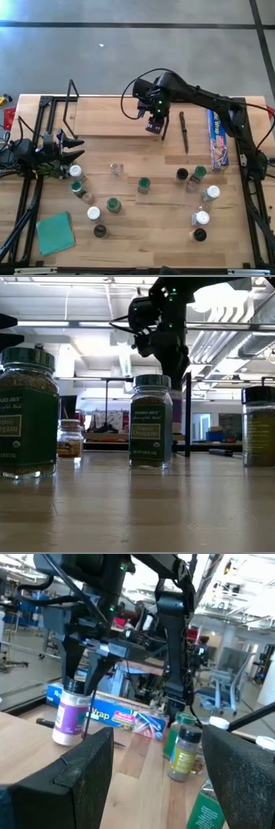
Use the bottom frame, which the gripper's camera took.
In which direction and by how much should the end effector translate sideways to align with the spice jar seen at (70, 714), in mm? Left: 108mm.
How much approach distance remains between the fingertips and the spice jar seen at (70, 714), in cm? 25.4cm.
